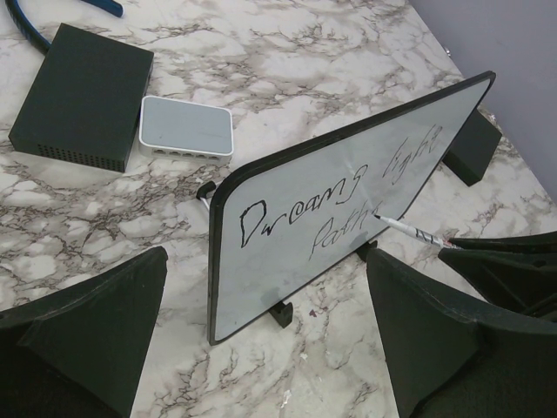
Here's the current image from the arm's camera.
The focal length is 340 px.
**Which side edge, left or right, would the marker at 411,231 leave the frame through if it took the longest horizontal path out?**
Left.

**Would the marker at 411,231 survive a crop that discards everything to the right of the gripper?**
No.

